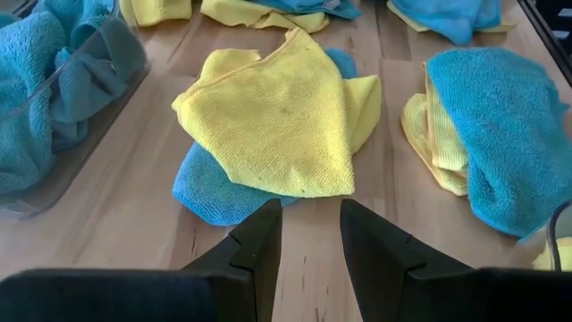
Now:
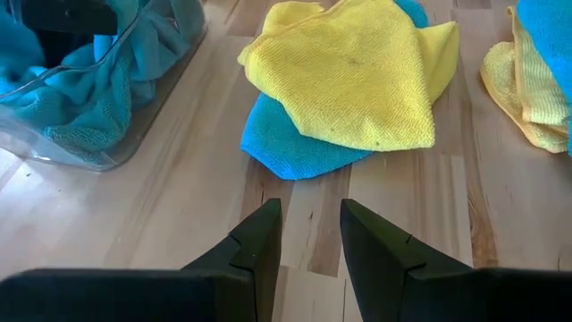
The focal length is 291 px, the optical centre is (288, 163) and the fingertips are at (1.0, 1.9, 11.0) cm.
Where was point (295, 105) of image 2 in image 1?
[223, 156]
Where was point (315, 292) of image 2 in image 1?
out of view
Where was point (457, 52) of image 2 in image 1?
[380, 101]
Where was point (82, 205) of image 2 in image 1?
out of view
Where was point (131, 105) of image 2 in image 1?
[53, 146]
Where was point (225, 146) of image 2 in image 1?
[159, 190]
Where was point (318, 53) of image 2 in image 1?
[250, 102]
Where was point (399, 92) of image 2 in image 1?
[325, 141]
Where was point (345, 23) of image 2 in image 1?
[278, 73]
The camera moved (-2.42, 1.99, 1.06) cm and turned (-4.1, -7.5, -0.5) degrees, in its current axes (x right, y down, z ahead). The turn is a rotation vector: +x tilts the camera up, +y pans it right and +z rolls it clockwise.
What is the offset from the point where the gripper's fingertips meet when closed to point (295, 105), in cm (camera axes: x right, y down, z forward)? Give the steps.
In image 1: (223, 156)
Lens distortion: small
With the camera's turn undone = (223, 156) rotated by (4.1, 7.5, 0.5) degrees = (262, 135)
Shift in x = 262 − 295 = -33 px
Pixels from centre = 262 − 288 = -26 px
Depth = (focal length × move right − pixels from centre × move ahead) ÷ shift = (291 × (-2.42) − (-26) × 1.06) ÷ (-33) = (-704.22 − (-27.56)) ÷ (-33) = -676.66 ÷ (-33) = 20.5 cm
Right of the camera = (x − centre x) × depth ÷ focal length = (295 − 288) × 20.5 ÷ 291 = 0.5 cm
Down from the camera = (y − centre y) × depth ÷ focal length = (105 − 163) × 20.5 ÷ 291 = -4.1 cm
Offset = (right, down, depth) − fingertips = (0.5, -4.1, 20.5) − (1.0, 1.9, 11.0) = (-0.5, -6.0, 9.5) cm
Between the fingers? no
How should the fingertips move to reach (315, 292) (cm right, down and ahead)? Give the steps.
In image 1: out of view, so can't triangulate
Depth by eye ≈ 19.2 cm
Right of the camera = (x − centre x) × depth ÷ focal length = (315 − 288) × 19.2 ÷ 291 = 1.8 cm
Down from the camera = (y − centre y) × depth ÷ focal length = (292 − 163) × 19.2 ÷ 291 = 8.5 cm
Offset = (right, down, depth) − fingertips = (1.8, 8.5, 19.2) − (1.0, 1.9, 11.0) = (0.8, 6.6, 8.2) cm
Between the fingers? no
